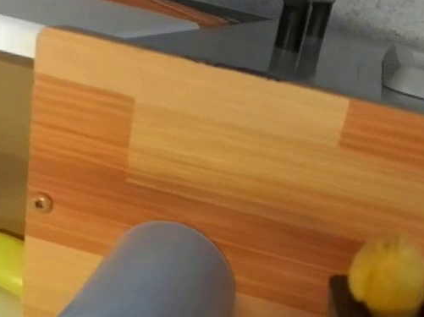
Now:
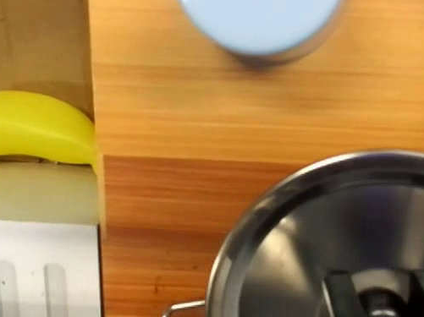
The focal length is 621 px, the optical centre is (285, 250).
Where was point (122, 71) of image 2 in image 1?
[44, 314]
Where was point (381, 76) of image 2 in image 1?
out of view
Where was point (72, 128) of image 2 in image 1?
hidden
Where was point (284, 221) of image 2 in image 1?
out of view
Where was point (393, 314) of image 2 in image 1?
out of view
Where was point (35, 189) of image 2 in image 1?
out of view
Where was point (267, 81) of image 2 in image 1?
out of view
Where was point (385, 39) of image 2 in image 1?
out of view
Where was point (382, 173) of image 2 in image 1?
out of view
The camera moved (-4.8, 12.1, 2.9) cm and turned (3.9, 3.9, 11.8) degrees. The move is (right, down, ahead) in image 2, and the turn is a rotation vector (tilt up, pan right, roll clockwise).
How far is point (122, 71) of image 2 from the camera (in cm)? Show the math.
Same point in image 1: (44, 314)
Lens distortion: small
With the camera's turn undone = (44, 314) rotated by (-3.9, -3.9, -11.8) degrees = (15, 414)
Parallax in y = 414 - 71 = 343 px
Pixels from centre = 414 - 250 = 164 px
Depth = (focal length * move down - pixels from centre * move ahead) / parallax = (621 * 12.1 - 164 * 2.9) / 343 = (7514.1 - 475.6) / 343 = 7038.5 / 343 = 20.5 cm
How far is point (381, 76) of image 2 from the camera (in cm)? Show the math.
Same point in image 1: out of view, so can't triangulate
Depth: about 20.2 cm
